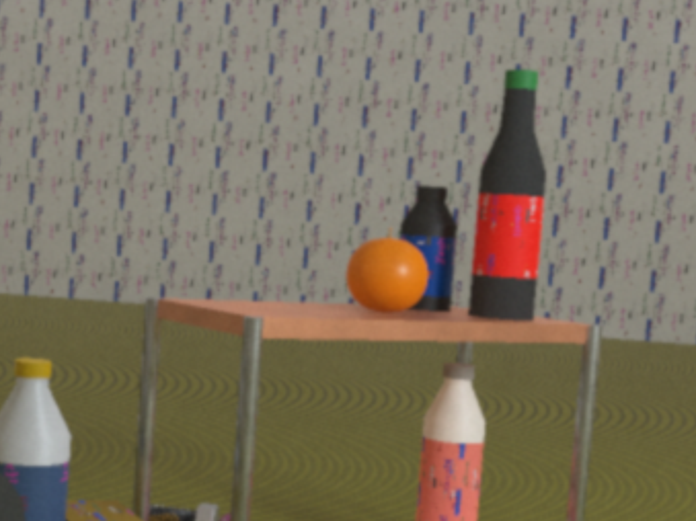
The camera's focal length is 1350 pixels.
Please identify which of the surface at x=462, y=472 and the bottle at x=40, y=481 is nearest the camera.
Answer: Should be the bottle at x=40, y=481.
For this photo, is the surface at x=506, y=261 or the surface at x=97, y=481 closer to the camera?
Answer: the surface at x=506, y=261
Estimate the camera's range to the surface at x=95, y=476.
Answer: About 1.62 m.
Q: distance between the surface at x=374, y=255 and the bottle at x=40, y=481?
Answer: Just about 0.37 m.
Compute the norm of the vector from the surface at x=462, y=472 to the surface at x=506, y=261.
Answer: ~0.21 m
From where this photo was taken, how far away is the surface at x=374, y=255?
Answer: That's 1.24 m.
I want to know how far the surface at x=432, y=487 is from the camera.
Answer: Approximately 1.34 m.
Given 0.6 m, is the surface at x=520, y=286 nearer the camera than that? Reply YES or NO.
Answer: NO
